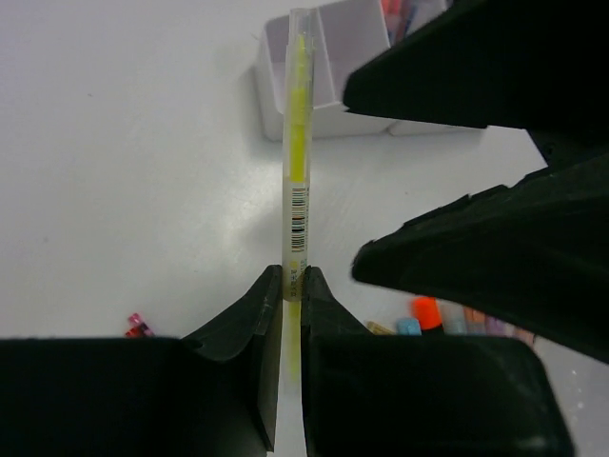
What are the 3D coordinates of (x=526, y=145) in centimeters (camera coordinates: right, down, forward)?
(29.5, -11.8, 49.5)

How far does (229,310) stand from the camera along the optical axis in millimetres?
98

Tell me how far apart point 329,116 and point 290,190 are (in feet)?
0.78

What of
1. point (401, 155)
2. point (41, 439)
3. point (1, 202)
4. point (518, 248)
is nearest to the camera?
point (41, 439)

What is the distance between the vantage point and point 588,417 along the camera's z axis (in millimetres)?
463

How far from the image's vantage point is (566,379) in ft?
1.51

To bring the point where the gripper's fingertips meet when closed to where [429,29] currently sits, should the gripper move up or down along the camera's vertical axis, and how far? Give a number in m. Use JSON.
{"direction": "up", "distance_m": 0.082}

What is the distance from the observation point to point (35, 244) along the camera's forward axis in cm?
32.6

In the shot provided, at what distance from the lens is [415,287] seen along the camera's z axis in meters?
0.08

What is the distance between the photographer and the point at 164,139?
1.204ft

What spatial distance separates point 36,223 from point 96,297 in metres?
0.08

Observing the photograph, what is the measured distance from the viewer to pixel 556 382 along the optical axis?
0.46m

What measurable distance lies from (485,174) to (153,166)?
1.286ft

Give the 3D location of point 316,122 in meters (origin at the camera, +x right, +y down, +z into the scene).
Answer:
(0.009, -0.107, 0.360)

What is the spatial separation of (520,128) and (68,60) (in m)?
0.39

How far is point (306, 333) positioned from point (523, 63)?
0.12 m

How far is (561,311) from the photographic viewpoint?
87mm

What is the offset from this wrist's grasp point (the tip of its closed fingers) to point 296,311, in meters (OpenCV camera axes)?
(0.002, 0.015, 0.000)

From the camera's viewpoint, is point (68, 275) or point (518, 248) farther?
point (68, 275)

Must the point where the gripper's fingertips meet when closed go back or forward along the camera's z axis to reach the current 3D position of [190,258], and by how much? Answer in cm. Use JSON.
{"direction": "forward", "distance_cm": 21.1}

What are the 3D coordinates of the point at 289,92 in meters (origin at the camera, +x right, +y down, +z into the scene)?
(-0.006, -0.047, 0.124)

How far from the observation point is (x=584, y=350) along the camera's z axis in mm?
86

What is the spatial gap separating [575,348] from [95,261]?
359 millimetres

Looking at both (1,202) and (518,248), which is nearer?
(518,248)

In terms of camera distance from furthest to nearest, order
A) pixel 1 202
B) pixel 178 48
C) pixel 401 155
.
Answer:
pixel 401 155
pixel 178 48
pixel 1 202

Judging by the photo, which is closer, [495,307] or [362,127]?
[495,307]

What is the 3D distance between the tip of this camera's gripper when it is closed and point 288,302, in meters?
0.01
